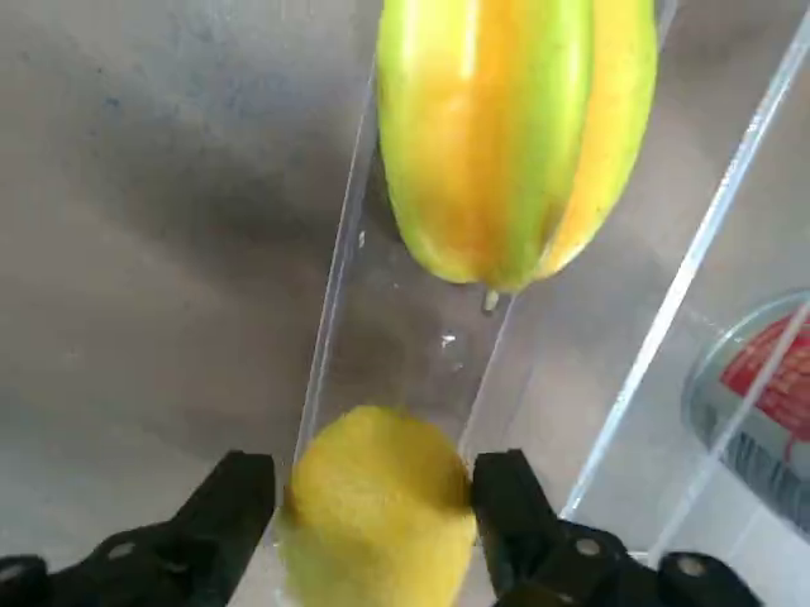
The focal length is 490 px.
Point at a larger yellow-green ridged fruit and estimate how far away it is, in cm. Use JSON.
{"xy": [513, 125], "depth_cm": 10.7}
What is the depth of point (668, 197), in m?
0.189
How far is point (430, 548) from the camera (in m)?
0.124
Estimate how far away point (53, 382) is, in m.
0.176
